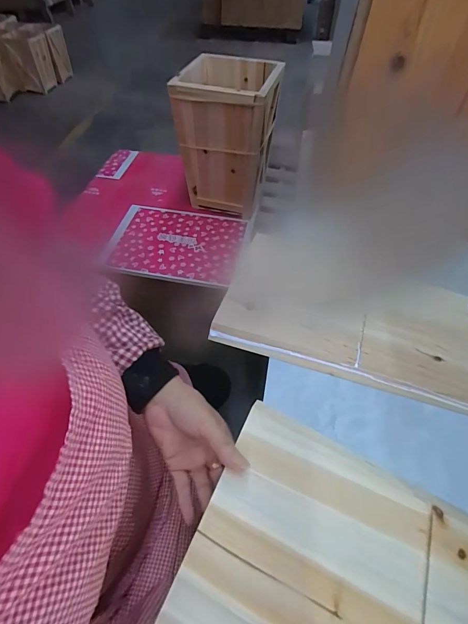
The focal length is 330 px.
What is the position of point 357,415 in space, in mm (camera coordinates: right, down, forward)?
(150, 125, 416)

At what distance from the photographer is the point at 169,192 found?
1.118 meters

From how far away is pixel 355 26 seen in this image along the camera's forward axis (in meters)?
0.396

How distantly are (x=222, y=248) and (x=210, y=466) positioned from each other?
67.0 centimetres

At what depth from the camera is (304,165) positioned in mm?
873

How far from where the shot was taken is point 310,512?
0.341 metres

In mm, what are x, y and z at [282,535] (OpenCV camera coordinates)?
(45, 211, 330)

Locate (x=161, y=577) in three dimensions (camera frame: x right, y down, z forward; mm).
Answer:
(-83, 298, 395)

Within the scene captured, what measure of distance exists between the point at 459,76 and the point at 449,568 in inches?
22.26

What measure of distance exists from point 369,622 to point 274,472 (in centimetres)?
13.1

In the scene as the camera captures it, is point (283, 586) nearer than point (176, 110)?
Yes

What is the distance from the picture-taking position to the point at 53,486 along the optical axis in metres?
0.183

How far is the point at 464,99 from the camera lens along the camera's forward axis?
1.436ft

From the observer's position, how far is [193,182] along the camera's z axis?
1002 mm

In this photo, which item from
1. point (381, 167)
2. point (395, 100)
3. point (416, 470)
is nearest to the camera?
point (416, 470)

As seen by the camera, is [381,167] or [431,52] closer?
[431,52]

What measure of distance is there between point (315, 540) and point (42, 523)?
253 millimetres

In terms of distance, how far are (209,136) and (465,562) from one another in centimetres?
94.6

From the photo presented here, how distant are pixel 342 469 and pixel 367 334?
0.583 feet

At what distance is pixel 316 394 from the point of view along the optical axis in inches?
16.98

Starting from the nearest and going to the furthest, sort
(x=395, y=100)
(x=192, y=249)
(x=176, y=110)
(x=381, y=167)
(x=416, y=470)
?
(x=416, y=470) < (x=395, y=100) < (x=381, y=167) < (x=176, y=110) < (x=192, y=249)

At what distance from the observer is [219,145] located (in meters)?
0.878

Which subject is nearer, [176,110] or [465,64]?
[465,64]
